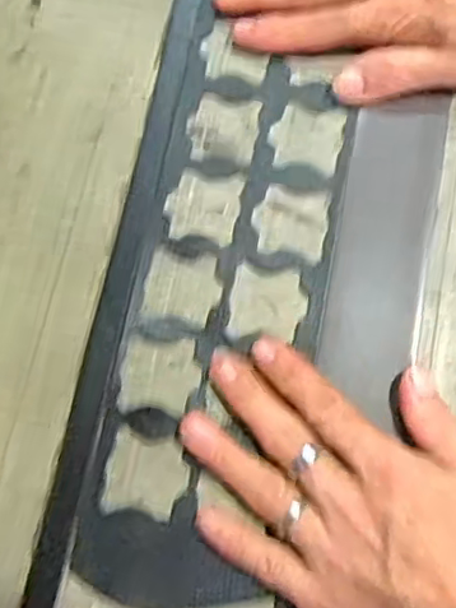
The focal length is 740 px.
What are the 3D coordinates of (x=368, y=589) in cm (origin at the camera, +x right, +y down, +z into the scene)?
(5.8, 11.7, 30.5)

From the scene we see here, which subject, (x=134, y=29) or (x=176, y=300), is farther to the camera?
(x=134, y=29)

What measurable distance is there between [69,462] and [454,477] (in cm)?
17.9

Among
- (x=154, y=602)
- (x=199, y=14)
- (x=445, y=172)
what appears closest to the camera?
(x=154, y=602)

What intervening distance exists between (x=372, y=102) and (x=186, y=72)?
104 mm

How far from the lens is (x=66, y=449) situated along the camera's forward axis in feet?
1.20

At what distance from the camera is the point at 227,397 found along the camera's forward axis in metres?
0.36

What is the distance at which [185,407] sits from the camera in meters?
0.36

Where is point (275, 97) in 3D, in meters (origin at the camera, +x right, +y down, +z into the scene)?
(0.026, -0.112, 0.401)

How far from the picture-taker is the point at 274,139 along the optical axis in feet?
1.29

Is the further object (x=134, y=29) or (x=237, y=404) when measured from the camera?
(x=134, y=29)

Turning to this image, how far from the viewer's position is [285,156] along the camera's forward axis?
39.2 cm

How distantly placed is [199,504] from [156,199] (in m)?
0.16

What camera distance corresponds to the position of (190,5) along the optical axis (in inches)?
16.67

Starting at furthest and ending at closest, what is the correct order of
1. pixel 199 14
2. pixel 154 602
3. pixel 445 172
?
pixel 199 14
pixel 445 172
pixel 154 602

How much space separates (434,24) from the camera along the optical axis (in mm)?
365

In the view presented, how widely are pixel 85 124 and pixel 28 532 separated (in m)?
0.21

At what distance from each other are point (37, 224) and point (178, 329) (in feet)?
0.32

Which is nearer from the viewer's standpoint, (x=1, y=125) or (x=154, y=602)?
(x=154, y=602)

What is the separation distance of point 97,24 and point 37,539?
0.28 m

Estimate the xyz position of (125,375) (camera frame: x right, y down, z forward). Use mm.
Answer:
(-50, 35, 370)

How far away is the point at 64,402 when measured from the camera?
1.220 ft

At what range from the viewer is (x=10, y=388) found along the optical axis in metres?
0.38
